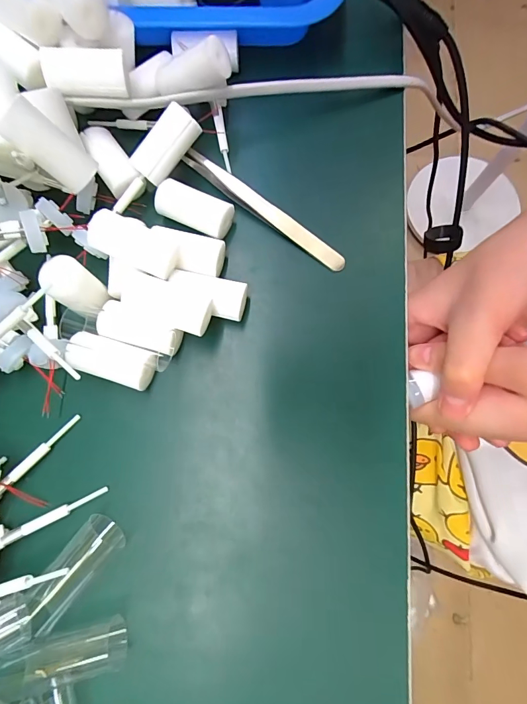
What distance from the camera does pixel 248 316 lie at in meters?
0.208

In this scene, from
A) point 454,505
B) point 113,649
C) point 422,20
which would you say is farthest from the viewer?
point 454,505

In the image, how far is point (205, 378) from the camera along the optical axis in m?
0.201

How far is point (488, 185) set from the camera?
90.9cm

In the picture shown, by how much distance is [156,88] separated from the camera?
21.1 centimetres

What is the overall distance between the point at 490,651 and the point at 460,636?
0.089m

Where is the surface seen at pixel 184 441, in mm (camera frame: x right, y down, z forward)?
(-41, 46, 193)

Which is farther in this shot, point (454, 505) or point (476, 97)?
point (476, 97)

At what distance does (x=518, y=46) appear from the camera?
1.464m

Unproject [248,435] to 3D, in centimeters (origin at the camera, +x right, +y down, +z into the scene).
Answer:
(-0.8, 4.4, 19.3)

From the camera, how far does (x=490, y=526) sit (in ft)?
1.008

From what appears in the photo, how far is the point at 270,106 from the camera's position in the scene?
0.743 ft

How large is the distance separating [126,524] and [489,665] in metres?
1.078

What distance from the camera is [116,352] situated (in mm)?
190

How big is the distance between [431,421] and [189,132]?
0.207m

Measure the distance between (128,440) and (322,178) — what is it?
22.0cm

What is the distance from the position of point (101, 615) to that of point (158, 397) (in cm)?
10.4

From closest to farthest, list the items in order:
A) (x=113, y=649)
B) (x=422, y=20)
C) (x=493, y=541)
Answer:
(x=113, y=649), (x=422, y=20), (x=493, y=541)

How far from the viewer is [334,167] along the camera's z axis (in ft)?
0.868

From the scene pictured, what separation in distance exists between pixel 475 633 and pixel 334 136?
3.569ft

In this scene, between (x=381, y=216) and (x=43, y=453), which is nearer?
(x=43, y=453)

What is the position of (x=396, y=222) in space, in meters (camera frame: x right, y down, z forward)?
(0.103, -0.100, 0.286)
